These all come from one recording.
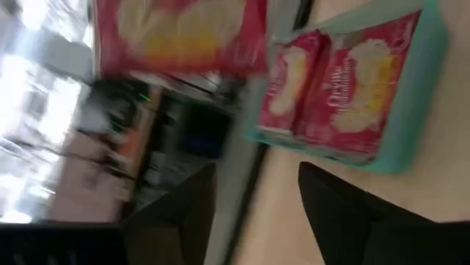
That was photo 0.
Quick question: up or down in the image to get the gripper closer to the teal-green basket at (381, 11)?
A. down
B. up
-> B. up
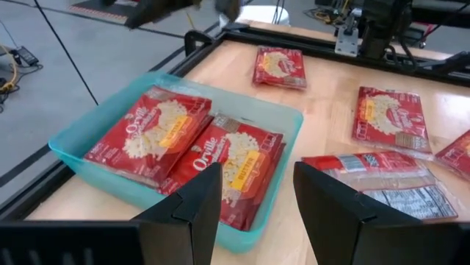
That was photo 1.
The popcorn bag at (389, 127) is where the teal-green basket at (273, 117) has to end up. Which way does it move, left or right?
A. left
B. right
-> B. right
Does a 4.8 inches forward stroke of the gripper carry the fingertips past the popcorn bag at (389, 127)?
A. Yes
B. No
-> B. No
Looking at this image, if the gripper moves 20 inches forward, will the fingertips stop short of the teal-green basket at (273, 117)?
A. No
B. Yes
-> A. No
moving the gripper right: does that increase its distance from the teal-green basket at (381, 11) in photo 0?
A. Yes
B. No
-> B. No
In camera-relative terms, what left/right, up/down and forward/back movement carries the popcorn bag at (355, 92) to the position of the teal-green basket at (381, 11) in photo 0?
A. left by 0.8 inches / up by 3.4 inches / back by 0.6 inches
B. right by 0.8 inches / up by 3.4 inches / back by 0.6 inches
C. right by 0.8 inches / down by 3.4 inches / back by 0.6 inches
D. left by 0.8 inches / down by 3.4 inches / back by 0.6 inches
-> B. right by 0.8 inches / up by 3.4 inches / back by 0.6 inches
